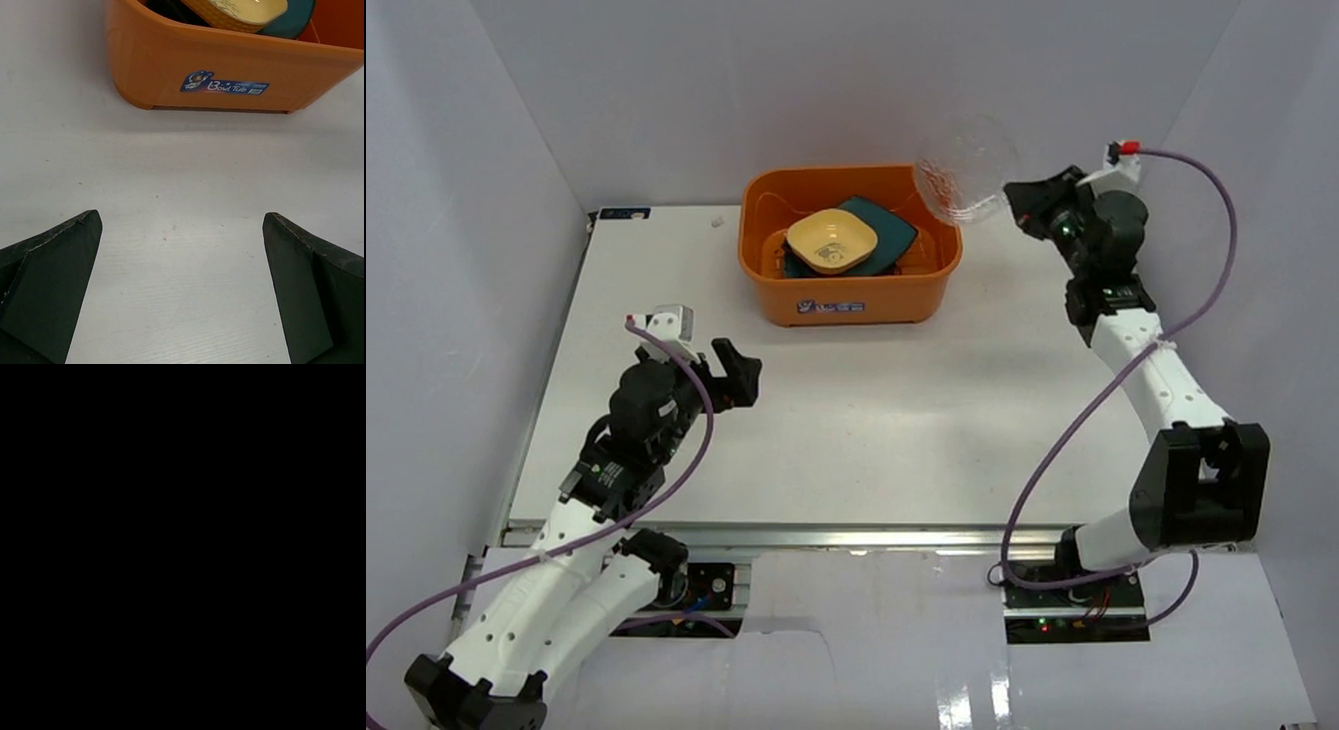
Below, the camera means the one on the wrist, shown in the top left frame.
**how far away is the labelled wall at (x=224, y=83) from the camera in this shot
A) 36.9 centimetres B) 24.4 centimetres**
A

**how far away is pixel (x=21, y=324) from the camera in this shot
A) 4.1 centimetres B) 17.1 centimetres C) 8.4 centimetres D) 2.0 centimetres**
C

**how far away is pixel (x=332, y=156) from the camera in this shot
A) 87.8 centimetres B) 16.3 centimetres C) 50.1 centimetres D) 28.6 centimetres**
C

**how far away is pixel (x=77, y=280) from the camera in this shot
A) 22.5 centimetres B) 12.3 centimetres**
B

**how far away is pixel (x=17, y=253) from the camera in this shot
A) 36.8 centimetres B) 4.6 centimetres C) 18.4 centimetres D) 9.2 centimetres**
D

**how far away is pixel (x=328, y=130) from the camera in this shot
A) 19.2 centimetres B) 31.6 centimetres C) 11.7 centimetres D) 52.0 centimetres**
D

